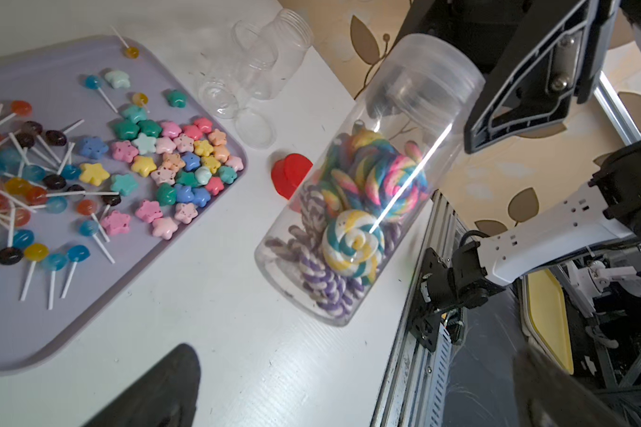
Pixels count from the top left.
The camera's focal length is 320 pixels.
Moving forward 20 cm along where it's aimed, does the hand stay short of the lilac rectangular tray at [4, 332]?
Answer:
no
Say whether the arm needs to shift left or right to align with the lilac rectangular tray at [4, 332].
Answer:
Left, as far as I can tell.
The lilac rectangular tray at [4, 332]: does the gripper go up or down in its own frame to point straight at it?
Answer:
You'd move down.
